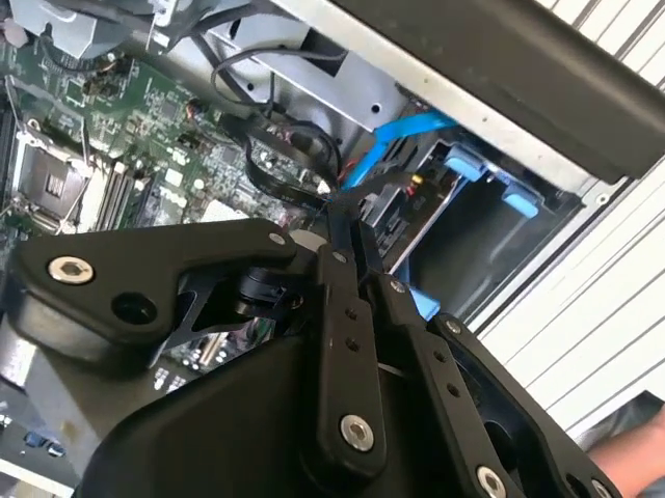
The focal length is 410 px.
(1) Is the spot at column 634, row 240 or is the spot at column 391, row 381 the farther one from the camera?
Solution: The spot at column 634, row 240.
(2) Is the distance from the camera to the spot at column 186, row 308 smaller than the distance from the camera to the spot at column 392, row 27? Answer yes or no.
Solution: Yes.
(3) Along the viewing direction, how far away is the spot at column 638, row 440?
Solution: 22.1 inches.
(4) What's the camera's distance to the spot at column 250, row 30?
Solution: 8.8 inches.
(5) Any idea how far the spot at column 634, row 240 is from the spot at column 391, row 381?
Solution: 14.0 inches.
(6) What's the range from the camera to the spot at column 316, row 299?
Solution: 3.9 inches.
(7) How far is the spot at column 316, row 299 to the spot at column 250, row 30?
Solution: 7.3 inches.
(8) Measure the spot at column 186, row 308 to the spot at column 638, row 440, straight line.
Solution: 27.6 inches.
